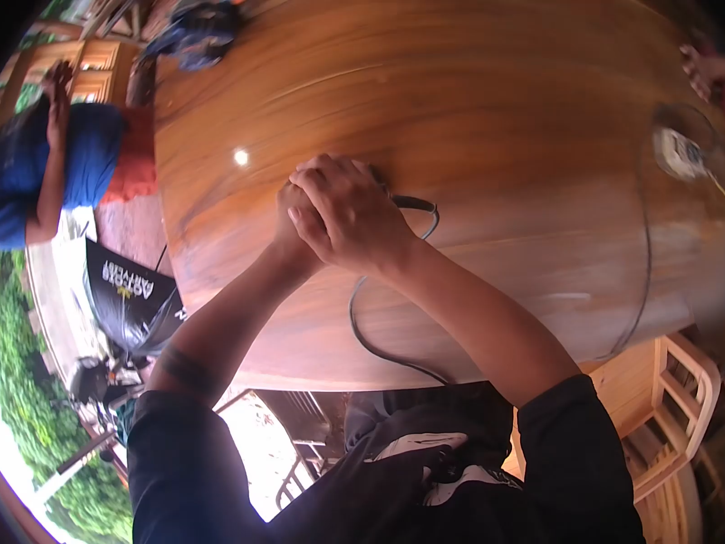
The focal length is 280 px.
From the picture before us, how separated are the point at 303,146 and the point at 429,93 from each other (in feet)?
0.69

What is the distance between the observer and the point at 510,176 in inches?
13.69

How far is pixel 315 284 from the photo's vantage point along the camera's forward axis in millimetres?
464

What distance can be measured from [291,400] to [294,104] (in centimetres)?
135.4

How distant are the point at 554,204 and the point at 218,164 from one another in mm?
573

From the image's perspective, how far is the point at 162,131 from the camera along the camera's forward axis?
0.46 meters

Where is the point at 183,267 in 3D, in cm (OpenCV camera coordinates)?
(-38.7, -1.4, 51.4)

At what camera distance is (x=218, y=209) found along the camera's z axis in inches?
18.42

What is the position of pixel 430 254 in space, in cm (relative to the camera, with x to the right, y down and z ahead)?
(6.2, -1.6, 25.1)

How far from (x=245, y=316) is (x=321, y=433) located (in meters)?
1.19

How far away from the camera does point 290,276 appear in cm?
26.2

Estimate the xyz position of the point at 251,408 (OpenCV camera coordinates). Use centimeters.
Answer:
(-55.6, 66.1, 118.0)

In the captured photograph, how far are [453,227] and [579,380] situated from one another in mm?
270

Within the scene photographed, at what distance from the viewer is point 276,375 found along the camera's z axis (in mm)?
517

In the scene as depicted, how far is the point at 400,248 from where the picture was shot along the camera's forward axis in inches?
9.76

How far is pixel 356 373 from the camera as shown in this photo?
473 mm

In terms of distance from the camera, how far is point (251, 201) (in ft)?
1.49
